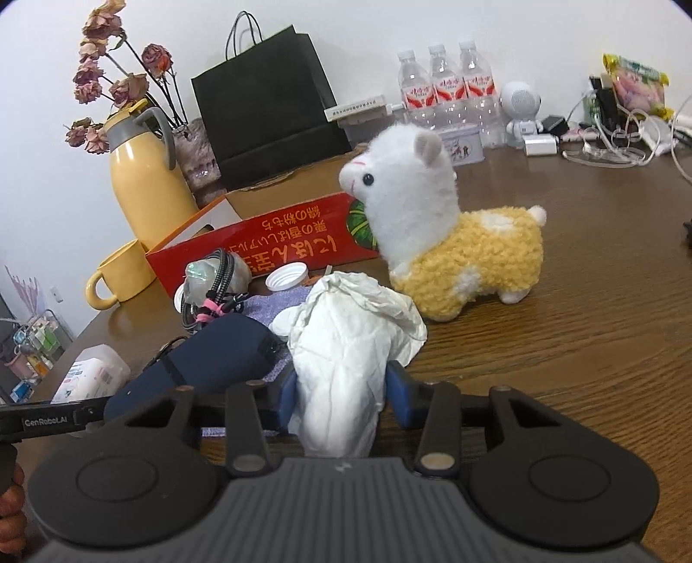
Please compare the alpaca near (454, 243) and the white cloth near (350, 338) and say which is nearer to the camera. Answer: The white cloth
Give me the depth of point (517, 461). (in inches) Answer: 2 in
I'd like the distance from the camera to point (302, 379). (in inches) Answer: 5 in
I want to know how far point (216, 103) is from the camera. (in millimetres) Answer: 528 mm
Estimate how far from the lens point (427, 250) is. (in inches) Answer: 7 in
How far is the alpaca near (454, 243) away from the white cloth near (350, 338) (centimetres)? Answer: 9 cm
